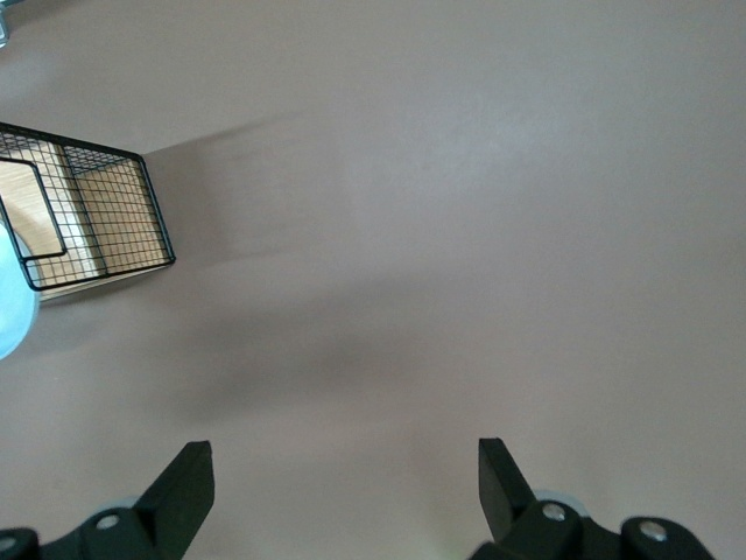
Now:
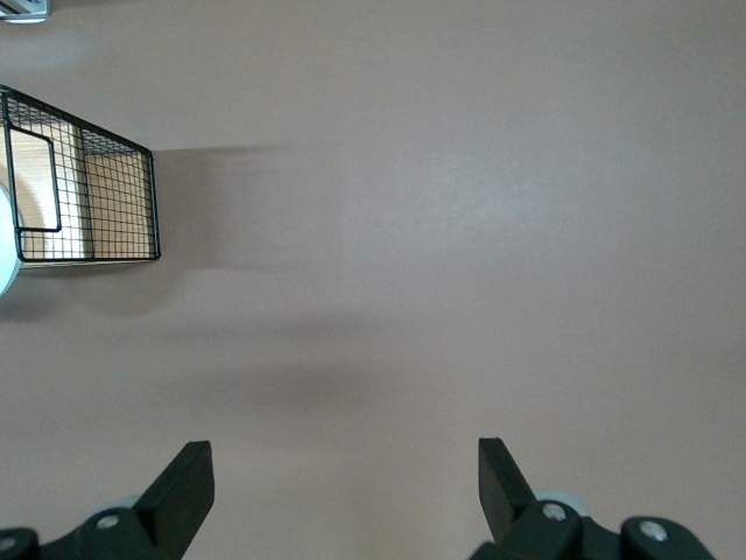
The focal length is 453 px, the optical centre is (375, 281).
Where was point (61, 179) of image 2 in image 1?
[54, 201]
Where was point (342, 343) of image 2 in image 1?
[373, 309]
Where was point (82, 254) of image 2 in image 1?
[95, 273]
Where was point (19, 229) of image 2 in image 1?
[23, 259]
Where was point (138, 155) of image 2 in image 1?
[128, 162]
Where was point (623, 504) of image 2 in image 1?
[697, 418]
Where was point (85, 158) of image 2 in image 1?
[74, 175]
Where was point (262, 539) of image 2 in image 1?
[336, 513]
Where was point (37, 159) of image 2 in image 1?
[28, 186]
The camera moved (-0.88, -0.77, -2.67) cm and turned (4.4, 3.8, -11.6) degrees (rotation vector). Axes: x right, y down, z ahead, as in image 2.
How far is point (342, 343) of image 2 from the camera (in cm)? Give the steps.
In image 1: (373, 309)
Lens distortion: small
Without the rotation = (373, 309) rotated by (-4.4, -3.8, 11.6) degrees = (334, 340)
Disparity in x = 334 - 342 = -8 px, too small to triangulate
Estimated depth ~ 65.3 cm
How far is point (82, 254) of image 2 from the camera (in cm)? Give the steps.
In image 1: (95, 273)
Lens distortion: small
Without the rotation = (95, 273) rotated by (-4.4, -3.8, 11.6) degrees = (57, 246)
Disparity in x = 57 - 82 = -25 px
Pixels from centre = 57 - 375 = -318 px
Depth = (focal length * move right - pixels from centre * move ahead) / disparity = (453 * (-0.88) - (-318) * (-2.67)) / (-25) = (-398.64 - 849.06) / (-25) = -1247.7 / (-25) = 49.9 cm
